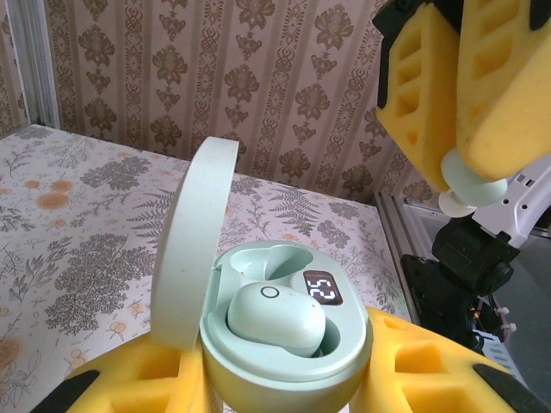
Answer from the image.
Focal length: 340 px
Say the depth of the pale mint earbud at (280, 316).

About 68 mm.

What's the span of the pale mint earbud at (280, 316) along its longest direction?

About 21 mm.

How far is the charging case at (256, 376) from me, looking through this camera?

About 62 mm.

